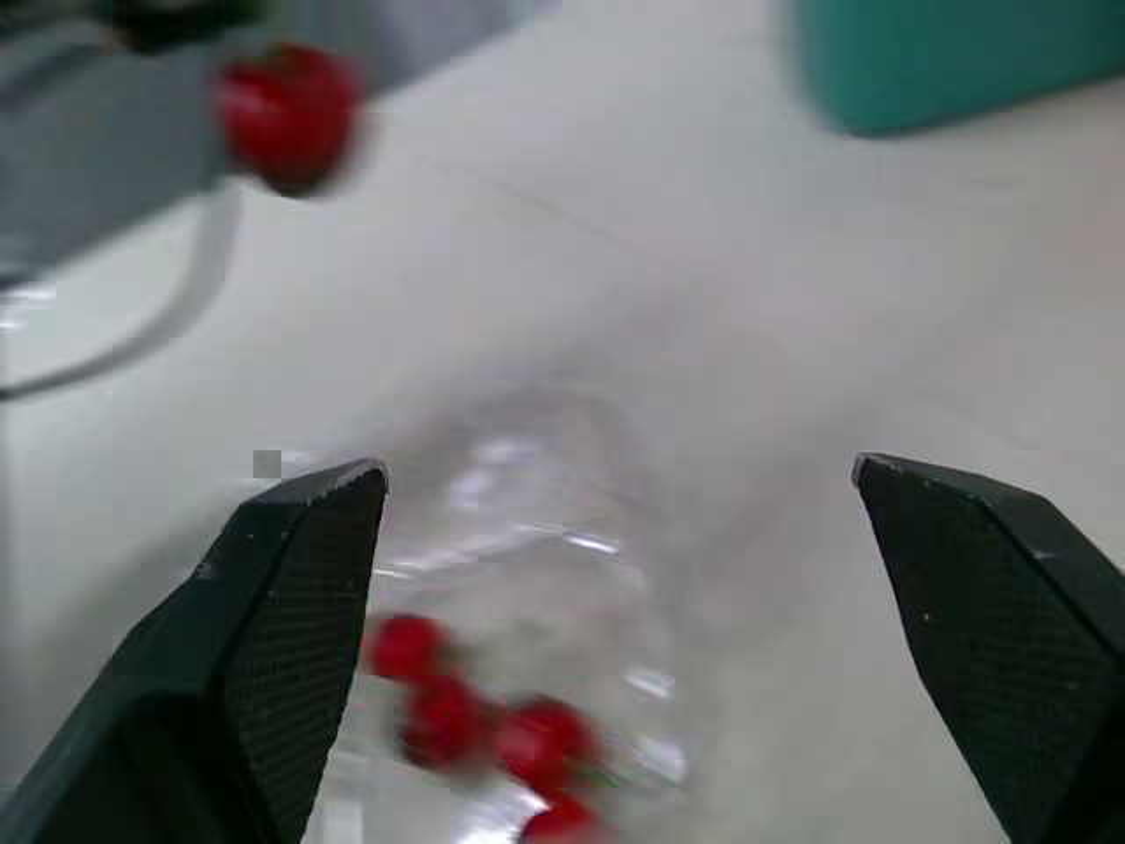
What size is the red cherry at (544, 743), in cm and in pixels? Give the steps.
Actual span ≈ 2.6 cm
Edge pixels: (516, 708), (572, 778)
Apparent span = √((572 − 516)² + (778 − 708)²) = 90 px
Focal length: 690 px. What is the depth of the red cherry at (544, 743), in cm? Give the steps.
Depth = focal length × actual span ÷ apparent span = 690 × 2.6 ÷ 90 = 19.9 cm
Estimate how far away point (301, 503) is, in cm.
7.4
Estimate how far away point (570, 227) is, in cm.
46.0
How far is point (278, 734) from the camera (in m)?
0.064
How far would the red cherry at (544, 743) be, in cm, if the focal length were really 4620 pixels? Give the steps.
Depth = focal length × actual span ÷ apparent span = 4620 × 2.6 ÷ 90 = 133.5 cm
